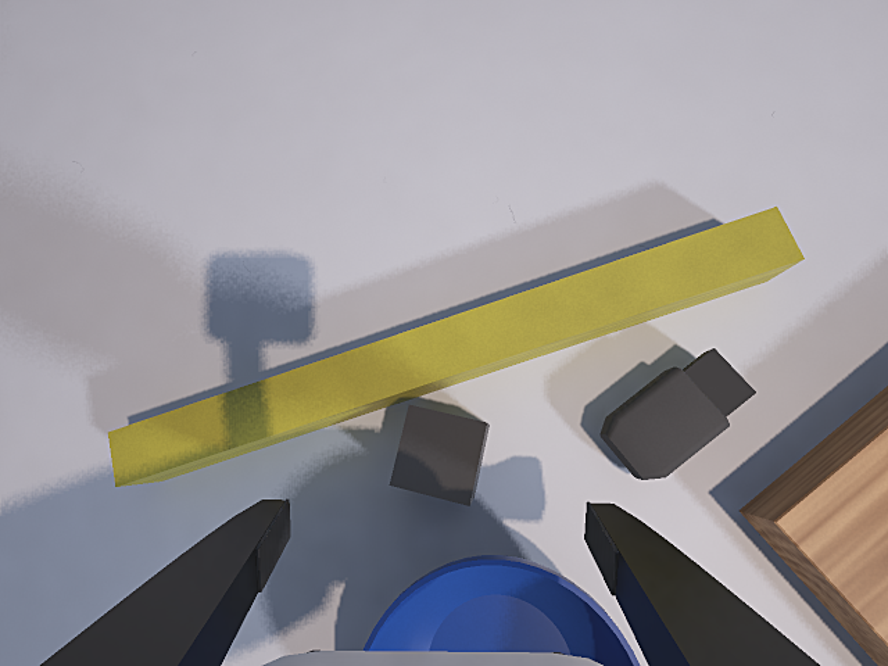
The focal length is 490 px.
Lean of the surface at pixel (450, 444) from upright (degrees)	90°
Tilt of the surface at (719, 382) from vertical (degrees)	90°
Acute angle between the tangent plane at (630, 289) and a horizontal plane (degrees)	0°
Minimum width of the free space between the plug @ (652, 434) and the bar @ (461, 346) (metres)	0.018 m
